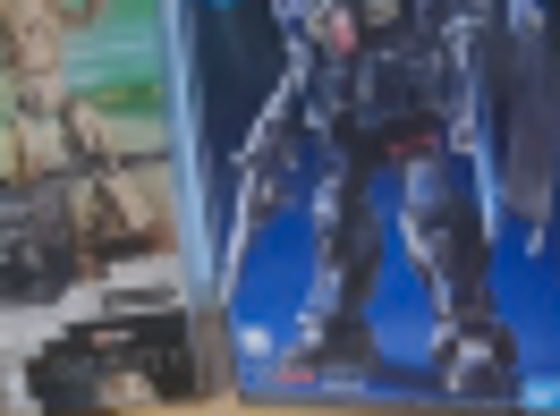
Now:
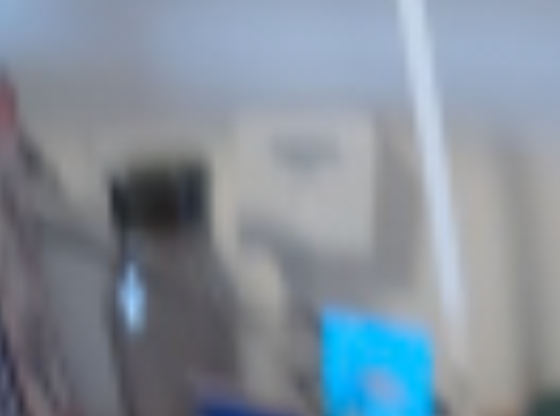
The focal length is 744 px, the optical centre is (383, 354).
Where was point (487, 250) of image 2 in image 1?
out of view
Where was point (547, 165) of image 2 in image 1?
out of view
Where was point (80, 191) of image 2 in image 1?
out of view
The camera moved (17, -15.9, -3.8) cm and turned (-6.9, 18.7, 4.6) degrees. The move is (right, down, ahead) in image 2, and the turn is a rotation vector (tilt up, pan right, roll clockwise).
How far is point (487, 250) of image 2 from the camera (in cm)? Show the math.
Match in image 1: out of view, so can't triangulate
Estimated depth ≈ 56.1 cm
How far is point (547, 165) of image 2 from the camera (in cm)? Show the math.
Match in image 1: out of view, so can't triangulate
Estimated depth ≈ 53.0 cm
